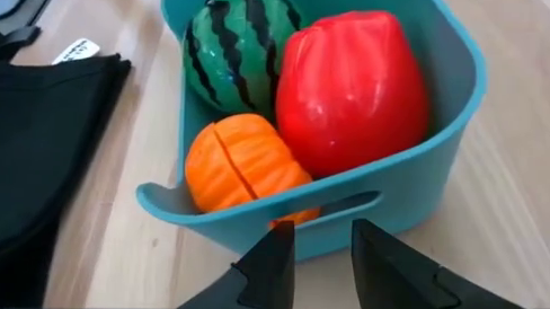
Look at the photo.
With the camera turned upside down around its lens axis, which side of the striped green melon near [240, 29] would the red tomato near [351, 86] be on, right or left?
left
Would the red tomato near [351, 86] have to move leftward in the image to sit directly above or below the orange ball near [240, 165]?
yes
